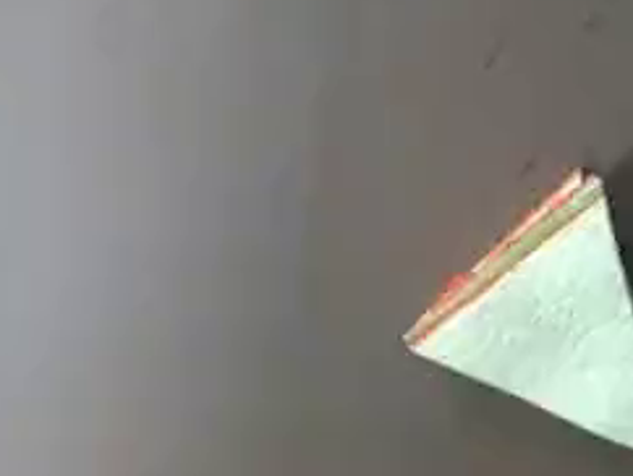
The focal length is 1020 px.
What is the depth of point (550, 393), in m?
0.503
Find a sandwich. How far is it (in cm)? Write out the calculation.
Position in the image: (553, 315)
Edges: (532, 404), (612, 228)
Span in pixels = √((612 − 532)² + (404 − 228)²) = 193 px
Real span ≈ 9.4 cm
Depth = focal length × real span / span in pixels = 1020 × 9.4 / 193 = 49.7 cm
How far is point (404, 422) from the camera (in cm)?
55.8
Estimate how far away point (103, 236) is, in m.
0.529
